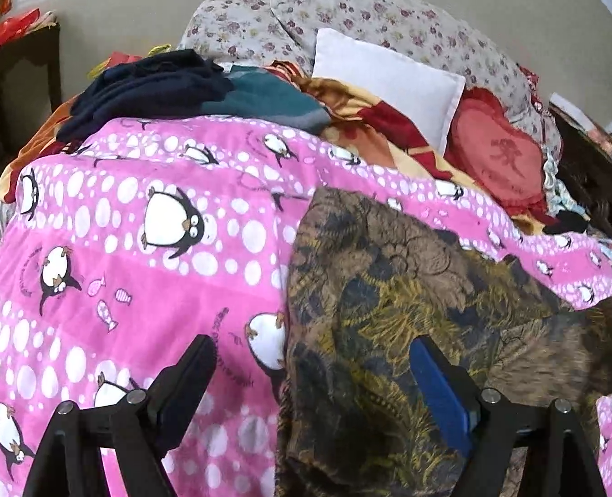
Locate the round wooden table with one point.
I can't spot any round wooden table.

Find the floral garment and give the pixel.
<389, 319>

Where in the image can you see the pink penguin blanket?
<124, 237>

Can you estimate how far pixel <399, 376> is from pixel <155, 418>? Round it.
About 14 cm.

